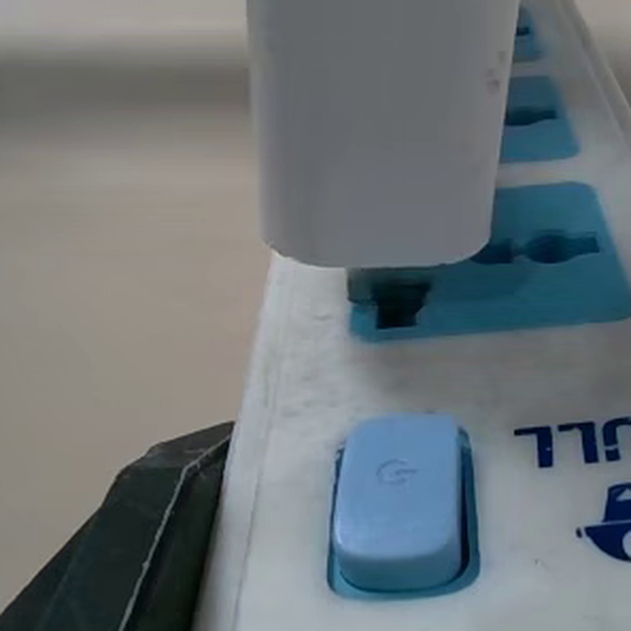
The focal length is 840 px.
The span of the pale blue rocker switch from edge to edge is 11 mm.
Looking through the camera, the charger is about 70 mm away.
